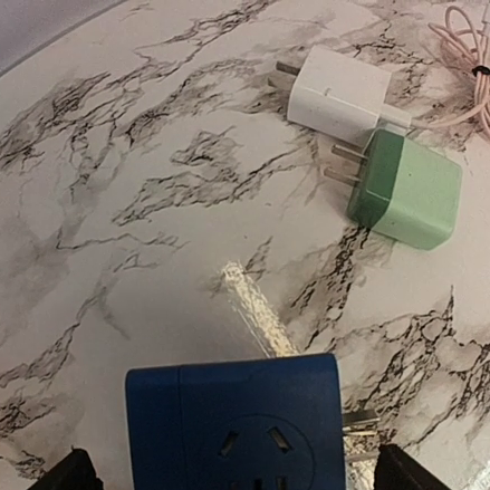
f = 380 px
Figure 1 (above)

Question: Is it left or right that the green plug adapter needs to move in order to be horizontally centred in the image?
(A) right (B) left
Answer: B

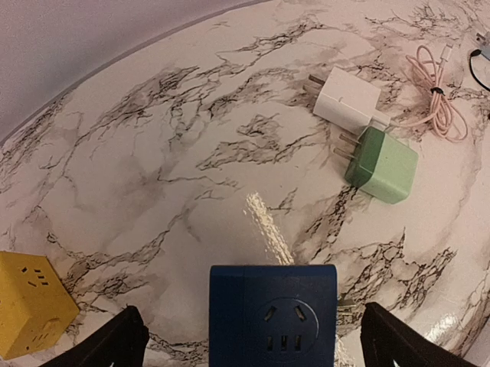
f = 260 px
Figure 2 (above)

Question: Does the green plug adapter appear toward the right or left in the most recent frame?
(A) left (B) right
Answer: B

